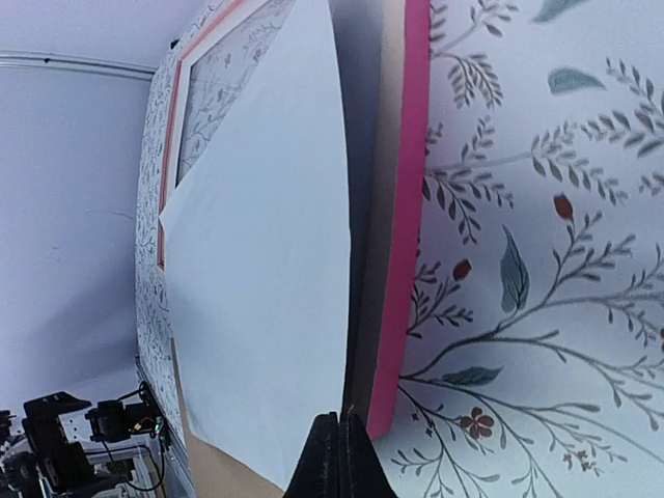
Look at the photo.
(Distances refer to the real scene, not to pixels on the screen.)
The Euclidean distance from the spot at pixel (599, 187) to the spot at pixel (577, 194) measures 0.9 cm.
In this photo, of the spot at pixel (507, 339) and the spot at pixel (599, 187), the more distant one is the spot at pixel (507, 339).
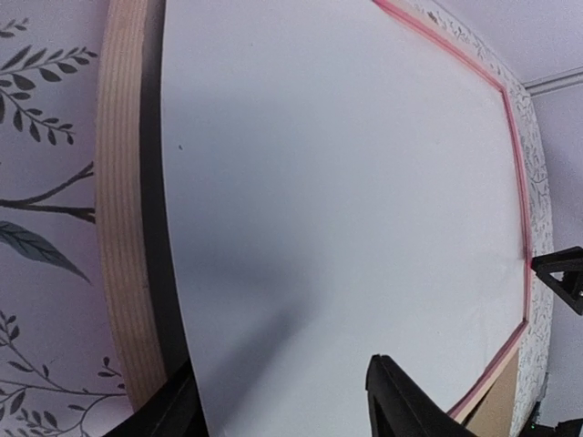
The Euclidean distance from the spot at pixel (244, 286) to the spot at pixel (117, 381) measures 6.0 cm.
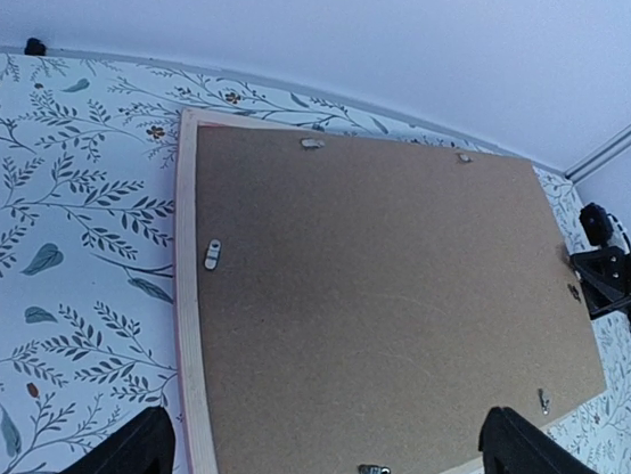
The Euclidean distance from the spot at pixel (276, 33) to the spot at pixel (140, 295) measures 28.7 cm.
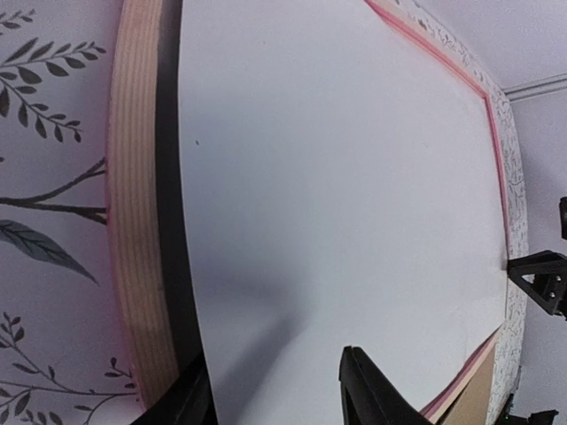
The Euclidean distance from the spot at pixel (380, 231) to the spot at pixel (322, 315) measures 5.9 cm.
